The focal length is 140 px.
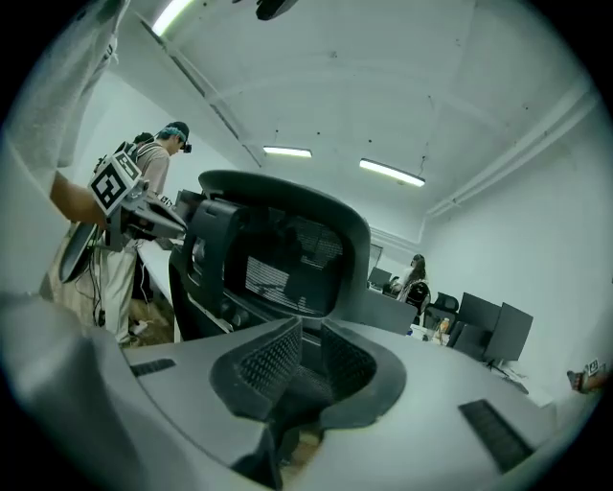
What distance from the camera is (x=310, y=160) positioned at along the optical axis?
3702 millimetres

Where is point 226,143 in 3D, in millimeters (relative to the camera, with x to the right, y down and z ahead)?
(-2219, -2790, 3154)

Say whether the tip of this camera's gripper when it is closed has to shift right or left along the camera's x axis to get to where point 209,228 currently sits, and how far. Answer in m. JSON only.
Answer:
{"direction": "left", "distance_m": 0.086}

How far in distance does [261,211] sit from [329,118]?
10.246 feet

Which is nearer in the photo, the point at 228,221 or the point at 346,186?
the point at 228,221

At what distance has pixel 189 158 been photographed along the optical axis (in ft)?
8.189

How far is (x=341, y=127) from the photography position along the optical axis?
7.461 feet

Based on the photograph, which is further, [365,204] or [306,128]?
[365,204]

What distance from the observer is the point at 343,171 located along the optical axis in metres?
3.603

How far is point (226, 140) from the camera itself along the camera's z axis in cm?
311.7

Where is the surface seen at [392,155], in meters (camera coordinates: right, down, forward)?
(1.721, -1.837, 2.434)

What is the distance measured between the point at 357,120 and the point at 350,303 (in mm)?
3015

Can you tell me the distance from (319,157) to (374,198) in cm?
178.9

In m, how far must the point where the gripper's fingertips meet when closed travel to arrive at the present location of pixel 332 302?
0.089

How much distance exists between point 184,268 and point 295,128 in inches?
143.98

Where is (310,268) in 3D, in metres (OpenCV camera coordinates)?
(0.004, 0.029, 0.181)

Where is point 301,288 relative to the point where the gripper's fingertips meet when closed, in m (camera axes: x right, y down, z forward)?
(-0.002, 0.003, 0.080)

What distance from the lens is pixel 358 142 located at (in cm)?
249.2

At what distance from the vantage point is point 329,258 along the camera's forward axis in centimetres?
17.4

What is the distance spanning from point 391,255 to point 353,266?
13.178 feet

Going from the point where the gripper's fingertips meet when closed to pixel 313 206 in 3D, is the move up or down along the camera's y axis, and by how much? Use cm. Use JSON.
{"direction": "up", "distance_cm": 8.9}

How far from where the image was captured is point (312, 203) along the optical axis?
0.424ft

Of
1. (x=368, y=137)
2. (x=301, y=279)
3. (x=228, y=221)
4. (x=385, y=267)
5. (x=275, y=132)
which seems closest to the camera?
(x=228, y=221)

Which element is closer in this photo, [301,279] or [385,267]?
[301,279]

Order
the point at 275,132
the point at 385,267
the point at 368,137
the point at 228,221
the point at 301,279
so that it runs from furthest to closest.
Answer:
the point at 385,267 → the point at 275,132 → the point at 368,137 → the point at 301,279 → the point at 228,221

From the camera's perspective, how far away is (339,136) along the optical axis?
2.535 meters

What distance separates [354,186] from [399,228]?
63.44 inches
